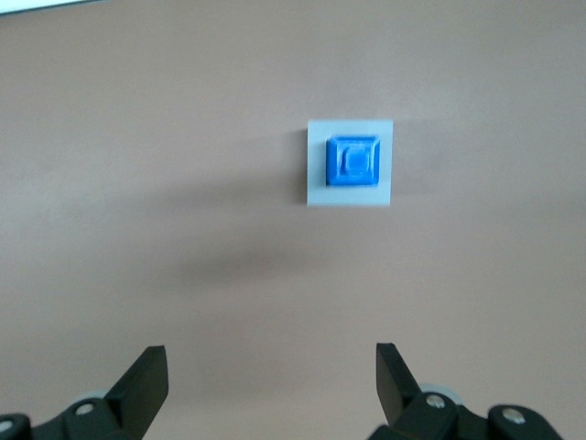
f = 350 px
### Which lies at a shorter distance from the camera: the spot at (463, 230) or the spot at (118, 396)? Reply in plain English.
The closer one is the spot at (118, 396).

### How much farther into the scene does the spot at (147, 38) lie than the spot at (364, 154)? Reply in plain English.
Depth difference is 99 mm.

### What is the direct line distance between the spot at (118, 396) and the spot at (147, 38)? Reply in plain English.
Approximately 462 mm.

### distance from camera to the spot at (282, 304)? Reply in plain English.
Somewhere near 493 mm.

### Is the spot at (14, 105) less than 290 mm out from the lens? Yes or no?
no

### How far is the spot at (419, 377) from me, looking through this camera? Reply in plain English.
Around 502 mm.

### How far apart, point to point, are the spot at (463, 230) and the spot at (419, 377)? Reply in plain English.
Close to 219 mm.

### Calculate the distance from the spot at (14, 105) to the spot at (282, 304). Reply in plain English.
I get 445 mm.

